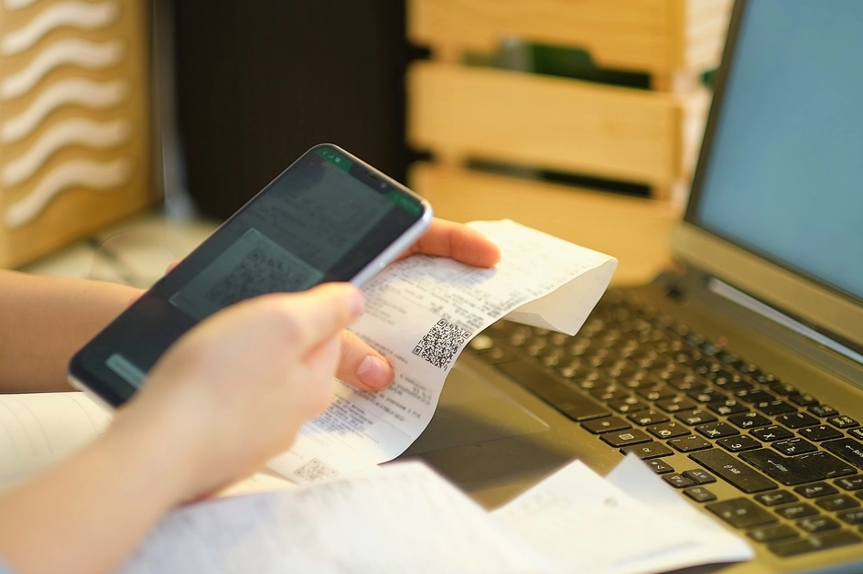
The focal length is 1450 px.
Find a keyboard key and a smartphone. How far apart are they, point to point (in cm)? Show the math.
Keyboard key: at (553, 391), depth ≈ 65.9 cm
Smartphone: at (261, 261), depth ≈ 57.3 cm
Offset across the image ≈ 13.5 cm
Depth offset = 65.9 - 57.3 = 8.6 cm
Straight-line distance = √(offset across the image² + depth offset²) = √(13.5² + 8.6²) = 16.0 cm
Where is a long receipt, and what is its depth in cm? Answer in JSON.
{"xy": [439, 334], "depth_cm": 60.4}
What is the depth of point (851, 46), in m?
0.666
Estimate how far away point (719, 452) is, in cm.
59.2
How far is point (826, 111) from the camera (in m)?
0.681
